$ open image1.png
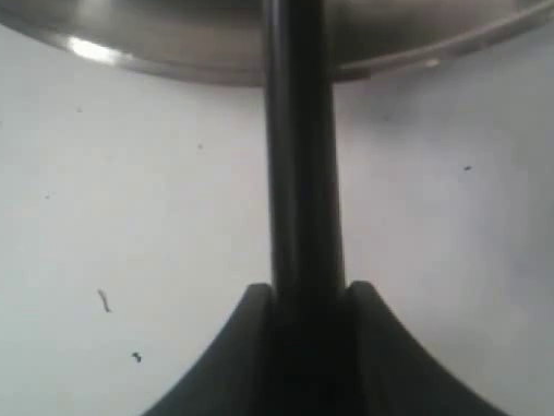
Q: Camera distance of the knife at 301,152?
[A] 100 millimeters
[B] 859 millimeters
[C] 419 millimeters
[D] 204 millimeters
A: [A]
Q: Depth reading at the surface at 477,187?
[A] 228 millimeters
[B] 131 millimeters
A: [B]
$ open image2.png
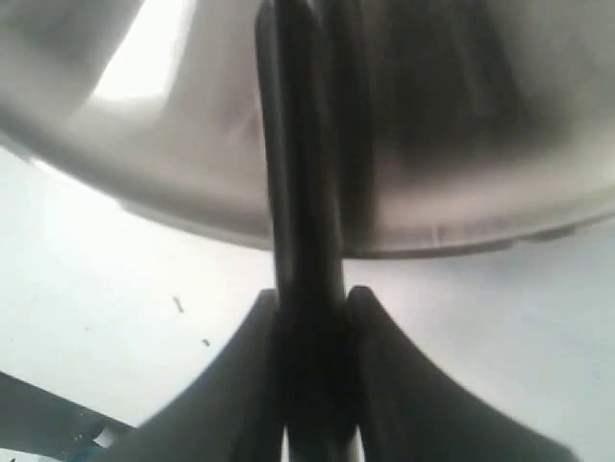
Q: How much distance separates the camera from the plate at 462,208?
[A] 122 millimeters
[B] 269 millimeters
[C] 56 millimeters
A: [A]
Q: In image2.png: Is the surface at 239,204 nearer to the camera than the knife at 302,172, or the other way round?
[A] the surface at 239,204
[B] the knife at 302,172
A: [B]
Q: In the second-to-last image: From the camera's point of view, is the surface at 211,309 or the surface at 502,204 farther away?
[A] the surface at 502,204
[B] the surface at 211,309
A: [B]
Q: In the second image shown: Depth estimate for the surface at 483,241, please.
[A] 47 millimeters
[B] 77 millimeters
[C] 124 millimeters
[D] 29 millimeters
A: [C]
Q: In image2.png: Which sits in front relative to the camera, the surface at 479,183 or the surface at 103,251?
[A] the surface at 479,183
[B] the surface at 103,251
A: [A]
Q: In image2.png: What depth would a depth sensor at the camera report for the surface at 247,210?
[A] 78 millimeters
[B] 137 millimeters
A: [B]
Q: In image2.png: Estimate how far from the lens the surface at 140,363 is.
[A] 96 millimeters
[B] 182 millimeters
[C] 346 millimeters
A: [B]
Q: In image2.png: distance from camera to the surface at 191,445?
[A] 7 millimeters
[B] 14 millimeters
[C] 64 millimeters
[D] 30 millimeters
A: [C]
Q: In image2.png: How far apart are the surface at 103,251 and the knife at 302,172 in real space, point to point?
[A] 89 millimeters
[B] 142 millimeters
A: [A]
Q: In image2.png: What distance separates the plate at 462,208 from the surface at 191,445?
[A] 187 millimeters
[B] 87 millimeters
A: [B]
